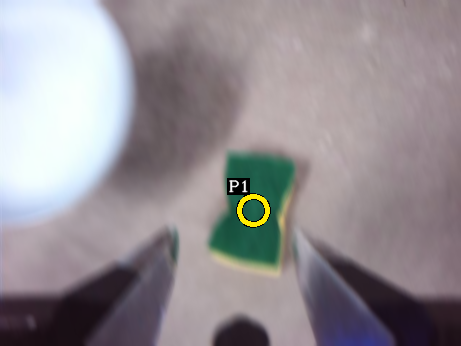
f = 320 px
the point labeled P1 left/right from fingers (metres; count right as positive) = 0.016
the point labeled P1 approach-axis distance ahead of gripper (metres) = 0.145
